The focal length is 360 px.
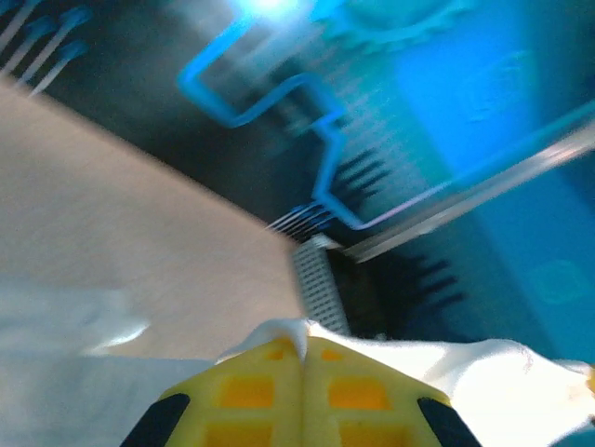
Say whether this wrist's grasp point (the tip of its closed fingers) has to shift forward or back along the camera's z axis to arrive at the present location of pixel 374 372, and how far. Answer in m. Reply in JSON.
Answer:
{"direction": "back", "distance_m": 0.022}

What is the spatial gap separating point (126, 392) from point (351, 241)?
0.703 m

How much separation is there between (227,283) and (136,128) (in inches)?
11.32

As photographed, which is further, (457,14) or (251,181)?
(251,181)

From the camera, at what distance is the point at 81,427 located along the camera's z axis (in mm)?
330

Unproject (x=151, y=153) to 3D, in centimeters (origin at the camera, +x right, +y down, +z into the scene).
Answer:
(-24.3, -11.6, 59.8)

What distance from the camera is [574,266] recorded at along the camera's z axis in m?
0.725

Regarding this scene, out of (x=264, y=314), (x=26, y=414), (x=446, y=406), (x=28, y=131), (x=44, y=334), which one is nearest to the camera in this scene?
(x=446, y=406)

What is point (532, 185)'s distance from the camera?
82.5 centimetres

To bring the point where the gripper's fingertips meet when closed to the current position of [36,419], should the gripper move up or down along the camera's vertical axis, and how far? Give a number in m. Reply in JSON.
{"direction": "down", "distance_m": 0.135}

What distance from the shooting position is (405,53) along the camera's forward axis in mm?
556

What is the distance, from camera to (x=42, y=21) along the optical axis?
1.361ft

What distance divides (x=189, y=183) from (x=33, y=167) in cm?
26.9

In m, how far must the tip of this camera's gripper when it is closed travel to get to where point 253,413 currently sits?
0.035

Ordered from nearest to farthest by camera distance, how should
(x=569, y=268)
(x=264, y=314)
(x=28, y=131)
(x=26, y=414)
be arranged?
(x=26, y=414), (x=28, y=131), (x=264, y=314), (x=569, y=268)

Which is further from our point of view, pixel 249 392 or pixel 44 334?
pixel 44 334

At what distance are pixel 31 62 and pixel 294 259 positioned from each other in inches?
23.06

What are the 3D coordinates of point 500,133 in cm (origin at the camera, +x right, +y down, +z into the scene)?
(42.8, -18.8, 75.6)

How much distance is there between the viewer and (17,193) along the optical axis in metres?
0.390

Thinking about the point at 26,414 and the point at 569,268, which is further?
the point at 569,268

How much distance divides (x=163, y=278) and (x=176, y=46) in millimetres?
313

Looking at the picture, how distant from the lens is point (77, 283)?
1.310 ft

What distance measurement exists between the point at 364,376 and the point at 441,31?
60.0 centimetres

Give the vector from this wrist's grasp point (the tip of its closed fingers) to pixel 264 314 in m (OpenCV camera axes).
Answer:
(-0.062, 0.133, 0.573)

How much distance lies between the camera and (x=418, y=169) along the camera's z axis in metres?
0.792

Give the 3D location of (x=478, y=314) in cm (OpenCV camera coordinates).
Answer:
(40.0, 20.2, 79.5)

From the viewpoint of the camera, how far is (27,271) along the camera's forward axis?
36.1 centimetres
